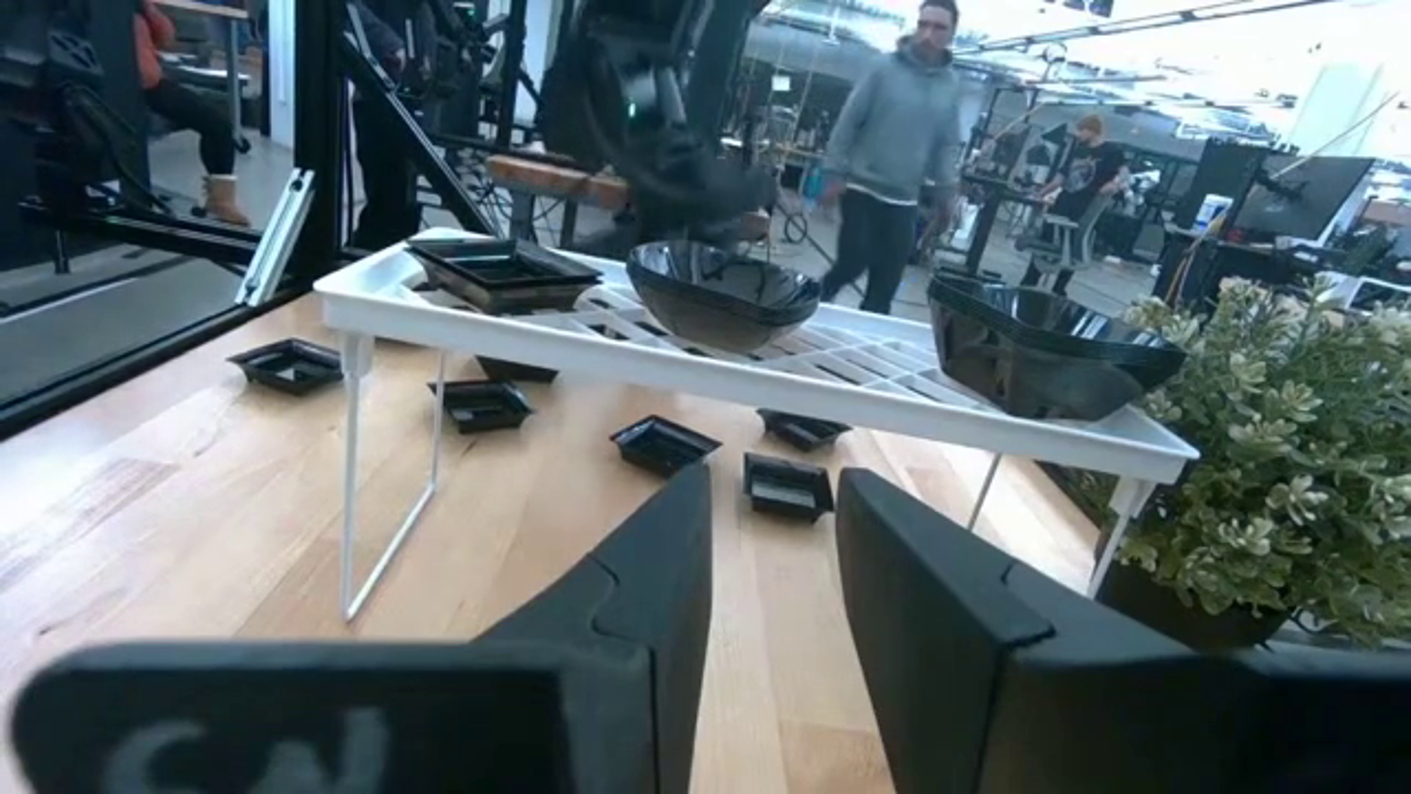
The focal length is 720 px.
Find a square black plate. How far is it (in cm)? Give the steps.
Location: (658, 444)
Opposite edges: (621, 430), (697, 460)
Size in pixels = √((697 - 621)² + (460 - 430)²) = 82 px
Physical size ≈ 5.8 cm
Depth = focal length × physical size / size in pixels = 720 × 5.8 / 82 = 50.9 cm
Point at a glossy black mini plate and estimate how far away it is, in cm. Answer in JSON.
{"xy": [785, 486], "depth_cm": 49.6}
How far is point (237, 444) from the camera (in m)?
0.42
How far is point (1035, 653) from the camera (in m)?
0.06
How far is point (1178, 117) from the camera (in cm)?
388.4
